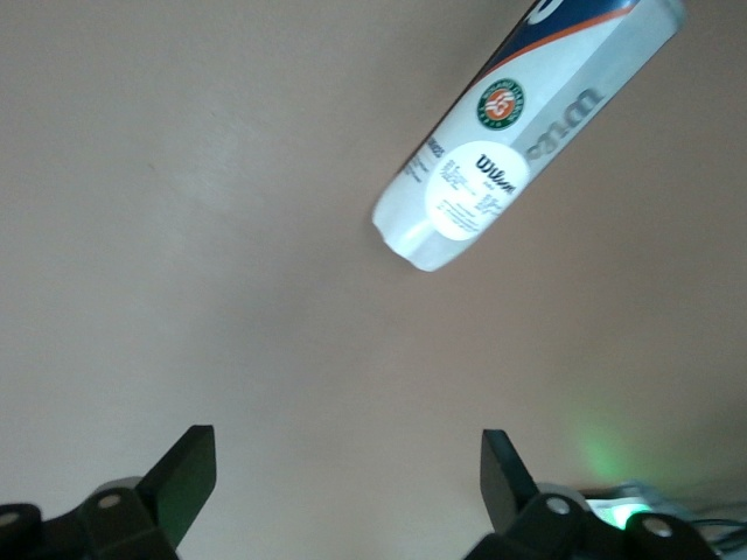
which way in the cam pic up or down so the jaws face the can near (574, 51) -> up
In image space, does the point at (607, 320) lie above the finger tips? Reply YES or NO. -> YES
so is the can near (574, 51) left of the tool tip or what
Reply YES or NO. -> NO
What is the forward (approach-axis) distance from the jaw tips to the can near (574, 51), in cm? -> 10
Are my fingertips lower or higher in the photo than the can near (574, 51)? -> lower
